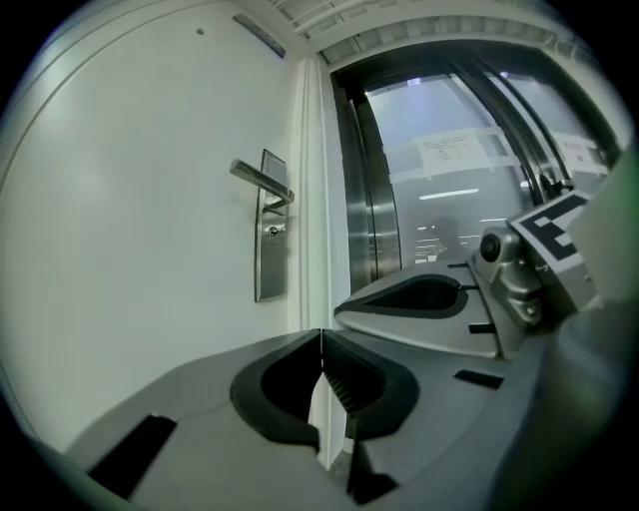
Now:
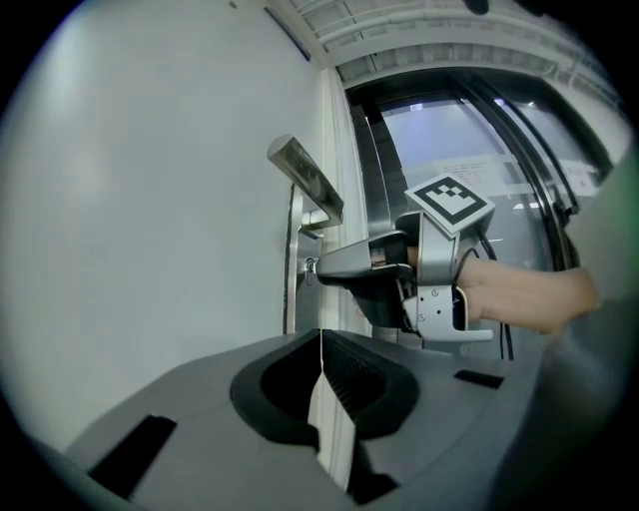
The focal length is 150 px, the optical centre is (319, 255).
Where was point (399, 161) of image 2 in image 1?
[381, 140]
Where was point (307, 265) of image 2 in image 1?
[269, 232]
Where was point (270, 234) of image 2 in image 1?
[243, 212]
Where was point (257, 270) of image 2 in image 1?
[235, 234]
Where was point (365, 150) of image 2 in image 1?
[347, 133]
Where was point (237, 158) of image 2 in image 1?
[219, 170]
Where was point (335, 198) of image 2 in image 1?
[280, 186]
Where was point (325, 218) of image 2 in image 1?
[280, 199]
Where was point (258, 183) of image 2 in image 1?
[234, 183]
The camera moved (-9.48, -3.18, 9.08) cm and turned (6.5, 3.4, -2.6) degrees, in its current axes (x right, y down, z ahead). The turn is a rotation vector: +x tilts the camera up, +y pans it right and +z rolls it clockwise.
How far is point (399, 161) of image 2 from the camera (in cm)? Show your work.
Same point in image 1: (381, 140)
Lens distortion: too large to triangulate
Estimated depth: about 63.6 cm
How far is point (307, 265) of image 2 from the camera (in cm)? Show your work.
Same point in image 1: (269, 232)
Lens distortion: small
Corrected for the turn = (269, 232) rotated by (-6.5, -3.4, 2.6) degrees = (260, 246)
Shift in x = 260 - 307 = -47 px
Pixels from centre = 260 - 319 = -59 px
Depth = (focal length * move right - pixels from centre * move ahead) / shift = (150 * (-9.48) - (-59) * 9.08) / (-47) = (-1422 - (-535.72)) / (-47) = -886.28 / (-47) = 18.9 cm
